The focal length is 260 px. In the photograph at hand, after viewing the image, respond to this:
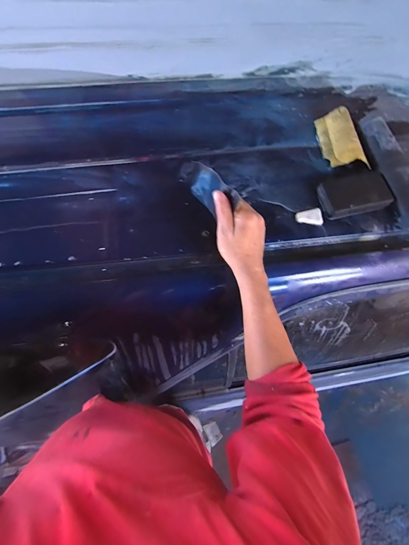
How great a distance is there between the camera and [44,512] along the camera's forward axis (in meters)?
0.216

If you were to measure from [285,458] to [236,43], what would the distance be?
3.105 ft

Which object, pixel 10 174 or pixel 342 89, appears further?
pixel 342 89

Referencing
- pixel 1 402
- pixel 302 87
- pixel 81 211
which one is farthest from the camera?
pixel 1 402

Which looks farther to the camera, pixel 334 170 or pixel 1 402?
pixel 1 402

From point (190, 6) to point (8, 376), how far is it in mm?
1356

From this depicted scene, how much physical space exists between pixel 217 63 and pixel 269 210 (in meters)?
0.473

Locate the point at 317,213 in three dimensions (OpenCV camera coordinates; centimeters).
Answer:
(22.3, -11.6, 51.0)

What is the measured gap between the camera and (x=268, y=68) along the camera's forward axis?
681 millimetres

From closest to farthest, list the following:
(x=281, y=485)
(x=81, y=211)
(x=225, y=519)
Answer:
(x=225, y=519), (x=281, y=485), (x=81, y=211)

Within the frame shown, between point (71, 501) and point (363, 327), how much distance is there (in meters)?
0.695

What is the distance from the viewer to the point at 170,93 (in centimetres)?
60.3

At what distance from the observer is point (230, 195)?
390mm

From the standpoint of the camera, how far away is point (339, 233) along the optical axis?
1.674 ft

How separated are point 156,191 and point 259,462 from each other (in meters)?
0.450

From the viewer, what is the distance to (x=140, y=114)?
57.5cm

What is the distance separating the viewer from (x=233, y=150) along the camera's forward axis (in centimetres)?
55.0

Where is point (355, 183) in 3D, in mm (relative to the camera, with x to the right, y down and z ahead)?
(309, -183, 528)

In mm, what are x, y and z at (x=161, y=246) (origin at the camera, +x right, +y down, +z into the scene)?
(-78, -47, 468)

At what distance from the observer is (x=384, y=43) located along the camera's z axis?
78.4 cm

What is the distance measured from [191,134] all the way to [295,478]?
1.981ft

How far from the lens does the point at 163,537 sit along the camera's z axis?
0.582 ft

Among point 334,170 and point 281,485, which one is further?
point 334,170
